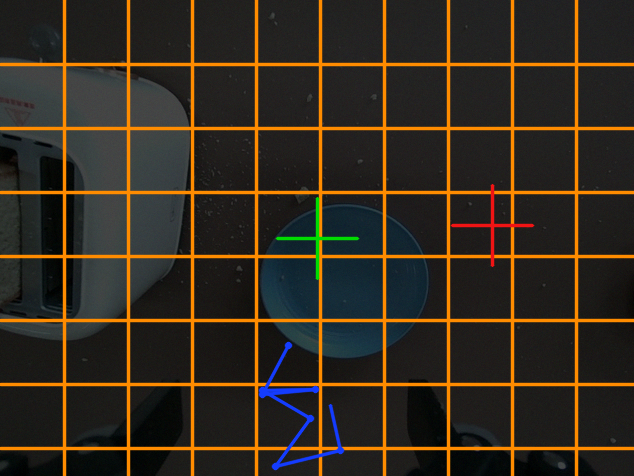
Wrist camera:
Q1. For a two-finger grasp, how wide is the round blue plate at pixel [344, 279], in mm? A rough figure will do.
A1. 197 millimetres

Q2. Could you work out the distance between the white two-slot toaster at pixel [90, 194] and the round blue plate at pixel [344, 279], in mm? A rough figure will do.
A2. 284 millimetres

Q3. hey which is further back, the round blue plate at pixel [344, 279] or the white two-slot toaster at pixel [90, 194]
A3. the round blue plate

